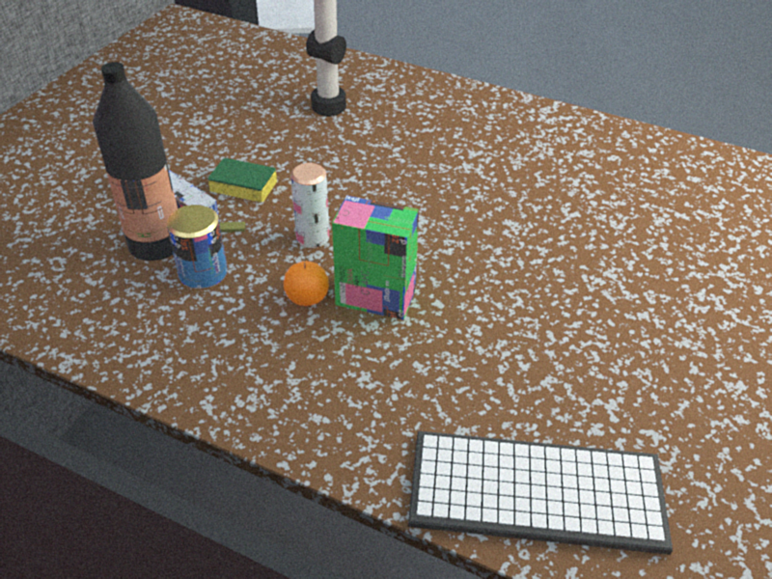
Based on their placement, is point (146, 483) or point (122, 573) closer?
point (146, 483)

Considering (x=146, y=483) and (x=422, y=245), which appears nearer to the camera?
(x=146, y=483)

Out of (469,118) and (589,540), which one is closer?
(589,540)

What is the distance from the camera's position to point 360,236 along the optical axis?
1091 millimetres

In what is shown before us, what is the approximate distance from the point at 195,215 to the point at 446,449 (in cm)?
49.8

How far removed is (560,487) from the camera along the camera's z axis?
0.966 m

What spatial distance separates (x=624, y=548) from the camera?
920 millimetres

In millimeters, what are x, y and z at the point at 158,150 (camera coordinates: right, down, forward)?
(-326, -200, 1156)

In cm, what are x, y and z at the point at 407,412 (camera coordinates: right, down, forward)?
(2.9, 16.2, 106.1)

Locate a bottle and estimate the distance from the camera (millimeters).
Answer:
(135, 165), 1140 millimeters

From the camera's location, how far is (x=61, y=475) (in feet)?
2.347

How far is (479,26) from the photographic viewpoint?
3680 mm

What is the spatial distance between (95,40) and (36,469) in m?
1.246

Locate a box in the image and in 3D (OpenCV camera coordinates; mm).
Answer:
(374,257), at (-15, -45, 1109)

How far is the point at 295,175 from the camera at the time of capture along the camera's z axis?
3.958ft

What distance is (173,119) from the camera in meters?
1.554

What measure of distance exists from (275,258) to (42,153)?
0.529m

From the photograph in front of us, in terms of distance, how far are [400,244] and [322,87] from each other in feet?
1.897

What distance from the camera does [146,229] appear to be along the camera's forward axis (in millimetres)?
1220
